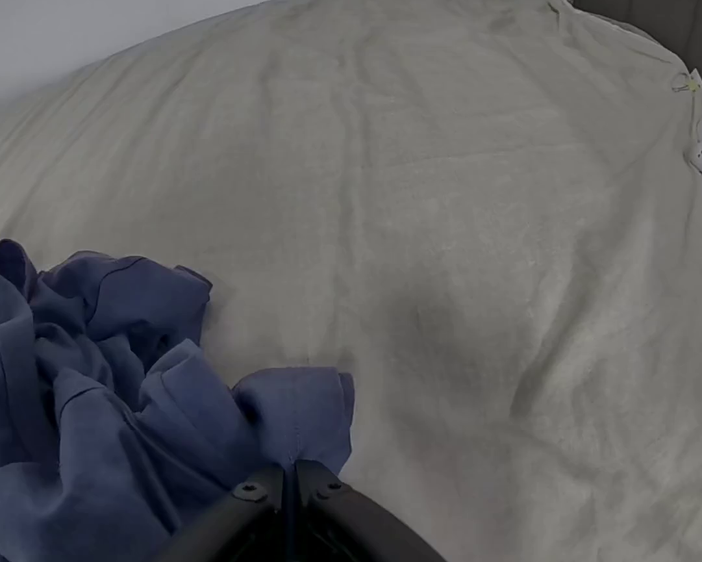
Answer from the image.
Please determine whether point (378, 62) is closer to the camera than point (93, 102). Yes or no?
yes

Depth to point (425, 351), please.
193 mm

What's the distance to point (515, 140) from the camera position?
285 mm

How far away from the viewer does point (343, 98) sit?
338 mm

